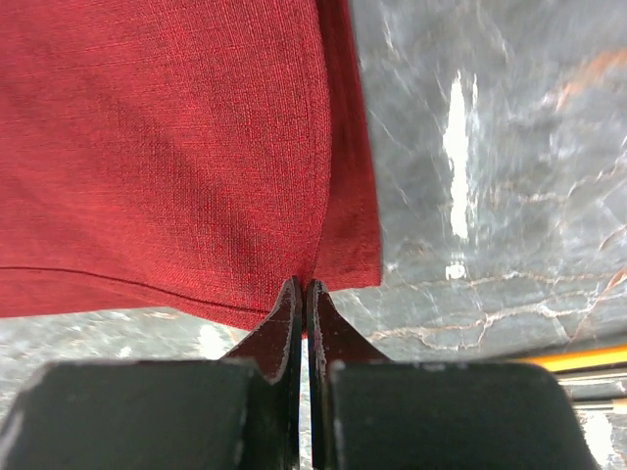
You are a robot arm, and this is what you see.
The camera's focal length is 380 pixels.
### What depth would a depth sensor at the camera report for the point at 78,122?
17.9 cm

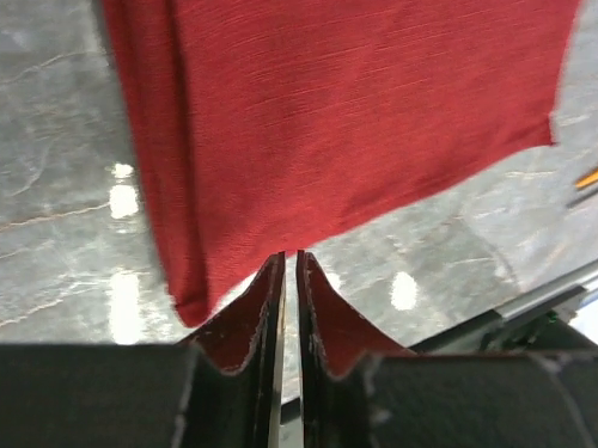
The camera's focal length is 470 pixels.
### What depth would a depth sensor at the camera report for the point at 420,34?
19.3 cm

